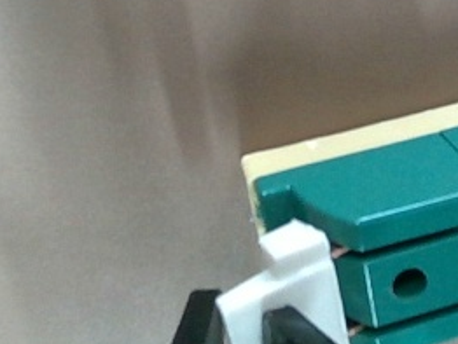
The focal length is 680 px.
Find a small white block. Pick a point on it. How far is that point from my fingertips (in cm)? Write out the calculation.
Where the fingertips would meet: at (250, 334), depth ≈ 16.4 cm
Small white block: at (299, 276), depth ≈ 15.2 cm
Ahead = object depth − fingertip depth = 15.2 − 16.4 = -1.2 cm
Right of the fingertips ≈ 1.2 cm
Down from the fingertips ≈ -1.7 cm
Straight-line distance = √(ahead² + right² + down²) = √((-1.2)² + 1.2² + (-1.7)²) = 2.4 cm
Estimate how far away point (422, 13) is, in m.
0.19
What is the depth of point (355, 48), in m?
0.19
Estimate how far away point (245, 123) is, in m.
0.19
